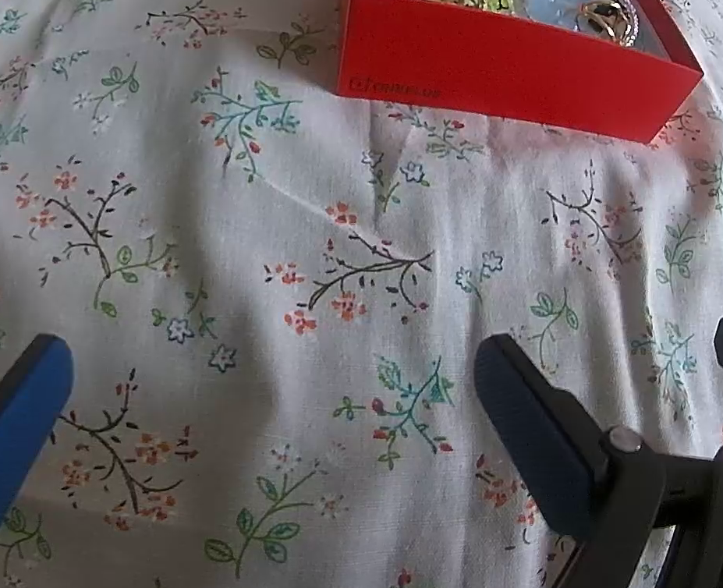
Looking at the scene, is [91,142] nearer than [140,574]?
No

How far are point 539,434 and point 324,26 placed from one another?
8.14 inches

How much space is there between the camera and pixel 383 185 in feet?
0.600

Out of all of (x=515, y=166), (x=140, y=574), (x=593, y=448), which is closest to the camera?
(x=593, y=448)

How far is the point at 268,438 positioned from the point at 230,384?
2.2 centimetres

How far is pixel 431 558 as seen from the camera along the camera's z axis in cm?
14.1

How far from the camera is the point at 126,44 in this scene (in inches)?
7.45

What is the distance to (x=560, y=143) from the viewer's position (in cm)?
20.5

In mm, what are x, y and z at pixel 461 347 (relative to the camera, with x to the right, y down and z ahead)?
(36, 20, 171)

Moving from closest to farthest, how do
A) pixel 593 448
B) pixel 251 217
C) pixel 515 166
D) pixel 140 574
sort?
pixel 593 448 → pixel 140 574 → pixel 251 217 → pixel 515 166

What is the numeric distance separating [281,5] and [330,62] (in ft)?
0.156

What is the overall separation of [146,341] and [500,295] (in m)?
0.130

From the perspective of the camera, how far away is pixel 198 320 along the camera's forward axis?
0.156m

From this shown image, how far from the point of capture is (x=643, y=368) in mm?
176

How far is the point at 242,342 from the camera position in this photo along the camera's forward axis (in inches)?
6.15

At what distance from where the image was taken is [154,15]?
19.9 cm

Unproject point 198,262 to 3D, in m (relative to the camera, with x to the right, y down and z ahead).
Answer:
(-0.057, -0.010, 0.162)

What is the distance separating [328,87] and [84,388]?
0.522ft

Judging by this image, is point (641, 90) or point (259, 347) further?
point (641, 90)

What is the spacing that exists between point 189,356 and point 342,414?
54mm

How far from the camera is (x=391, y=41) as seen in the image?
169 millimetres

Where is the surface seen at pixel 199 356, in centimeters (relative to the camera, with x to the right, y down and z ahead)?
(-5.3, 2.2, 15.3)

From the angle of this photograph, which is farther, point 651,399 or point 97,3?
point 97,3
